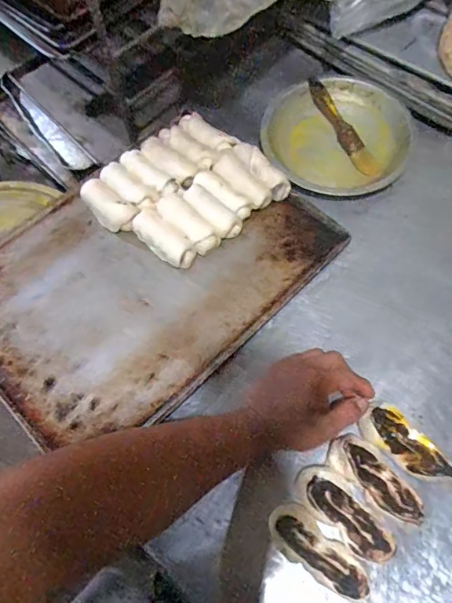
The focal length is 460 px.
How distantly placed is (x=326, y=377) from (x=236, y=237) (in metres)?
0.23

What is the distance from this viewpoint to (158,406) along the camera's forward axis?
1.708ft

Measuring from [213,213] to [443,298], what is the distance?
308 millimetres

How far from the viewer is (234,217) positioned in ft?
1.96

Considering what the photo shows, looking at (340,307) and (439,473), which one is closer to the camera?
(439,473)

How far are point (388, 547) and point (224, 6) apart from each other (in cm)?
56.8

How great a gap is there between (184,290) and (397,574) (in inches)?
15.08

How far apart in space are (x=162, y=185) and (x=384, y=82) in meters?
0.37

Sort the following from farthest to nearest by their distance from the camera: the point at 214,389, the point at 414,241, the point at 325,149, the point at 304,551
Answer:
1. the point at 325,149
2. the point at 414,241
3. the point at 214,389
4. the point at 304,551

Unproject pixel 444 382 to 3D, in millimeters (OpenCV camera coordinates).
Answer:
(255, 95, 534)

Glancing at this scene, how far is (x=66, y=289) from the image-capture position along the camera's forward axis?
57.0cm

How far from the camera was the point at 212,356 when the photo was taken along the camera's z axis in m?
0.55

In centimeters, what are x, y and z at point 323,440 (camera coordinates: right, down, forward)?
(10.2, 14.5, 47.7)

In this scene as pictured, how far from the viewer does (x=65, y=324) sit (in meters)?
0.55

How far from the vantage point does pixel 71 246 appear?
0.60 m

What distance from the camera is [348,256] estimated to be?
594 millimetres

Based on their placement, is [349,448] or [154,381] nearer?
[349,448]

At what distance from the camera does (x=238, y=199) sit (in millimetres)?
601

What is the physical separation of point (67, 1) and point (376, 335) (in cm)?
52.7

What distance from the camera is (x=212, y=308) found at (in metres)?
0.57

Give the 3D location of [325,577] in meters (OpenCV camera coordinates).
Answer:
(0.094, 0.262, 0.435)

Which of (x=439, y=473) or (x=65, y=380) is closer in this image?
(x=439, y=473)

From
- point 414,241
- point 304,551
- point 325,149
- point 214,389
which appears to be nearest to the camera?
point 304,551
